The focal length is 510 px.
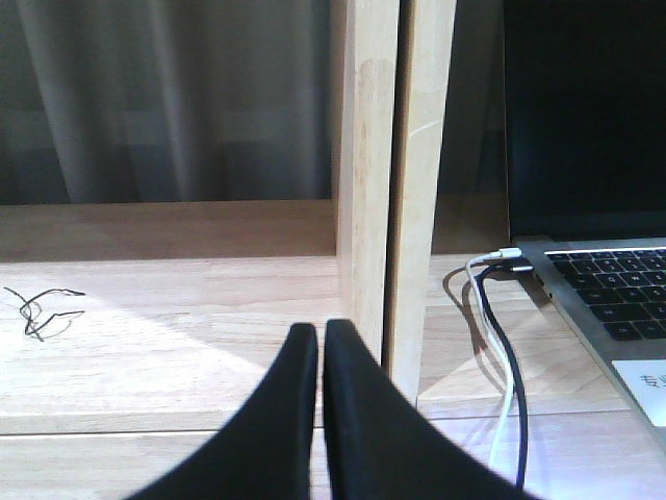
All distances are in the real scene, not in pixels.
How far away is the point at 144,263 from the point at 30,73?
294 mm

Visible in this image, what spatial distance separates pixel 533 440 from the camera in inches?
12.81

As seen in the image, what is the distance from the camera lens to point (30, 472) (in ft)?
1.065

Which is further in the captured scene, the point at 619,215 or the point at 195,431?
the point at 619,215

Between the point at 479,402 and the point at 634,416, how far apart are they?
9.0 centimetres

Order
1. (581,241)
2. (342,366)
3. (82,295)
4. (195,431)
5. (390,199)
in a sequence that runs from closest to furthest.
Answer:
(342,366), (390,199), (195,431), (82,295), (581,241)

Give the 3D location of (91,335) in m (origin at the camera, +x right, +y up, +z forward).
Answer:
(-0.164, -0.076, 0.366)

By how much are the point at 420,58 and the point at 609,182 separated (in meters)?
0.323

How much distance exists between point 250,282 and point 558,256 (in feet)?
0.840

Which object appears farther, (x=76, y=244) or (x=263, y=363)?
(x=76, y=244)

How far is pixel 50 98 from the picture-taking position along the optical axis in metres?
0.578

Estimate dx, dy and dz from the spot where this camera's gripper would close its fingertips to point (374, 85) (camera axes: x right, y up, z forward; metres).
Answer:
(0.022, 0.091, 0.103)

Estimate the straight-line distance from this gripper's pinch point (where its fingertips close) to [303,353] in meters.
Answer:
0.023

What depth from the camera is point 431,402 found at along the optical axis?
1.036ft

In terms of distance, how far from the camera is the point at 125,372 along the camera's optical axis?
33.3cm

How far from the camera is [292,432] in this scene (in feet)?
0.241

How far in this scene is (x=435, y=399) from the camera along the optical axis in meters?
0.316

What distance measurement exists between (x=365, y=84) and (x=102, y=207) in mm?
426

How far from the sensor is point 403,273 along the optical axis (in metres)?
0.272

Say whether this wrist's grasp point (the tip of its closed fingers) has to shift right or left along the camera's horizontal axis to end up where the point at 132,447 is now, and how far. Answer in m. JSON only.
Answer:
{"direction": "left", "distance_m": 0.116}

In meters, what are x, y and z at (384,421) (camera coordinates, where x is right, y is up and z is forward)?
(0.009, -0.028, 0.076)

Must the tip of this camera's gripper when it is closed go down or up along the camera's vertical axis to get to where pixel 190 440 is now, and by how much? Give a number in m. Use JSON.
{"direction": "down", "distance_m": 0.099}

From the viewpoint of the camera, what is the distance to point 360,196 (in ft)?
0.808

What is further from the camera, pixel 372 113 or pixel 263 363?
pixel 263 363

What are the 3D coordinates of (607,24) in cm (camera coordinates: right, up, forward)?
(23.9, 17.1, 43.9)

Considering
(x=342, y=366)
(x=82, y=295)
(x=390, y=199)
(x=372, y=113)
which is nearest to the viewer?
(x=342, y=366)

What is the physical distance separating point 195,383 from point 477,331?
0.197 meters
